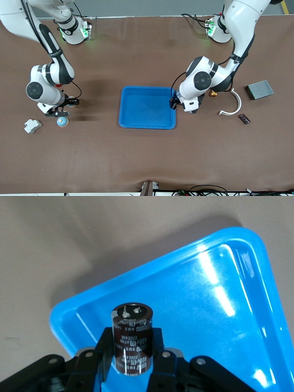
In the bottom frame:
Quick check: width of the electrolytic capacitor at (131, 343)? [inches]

roughly 1.1 inches

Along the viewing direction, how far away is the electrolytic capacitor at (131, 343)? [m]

About 0.135 meters.

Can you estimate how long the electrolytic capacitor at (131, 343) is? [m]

Looks like 0.052 meters.

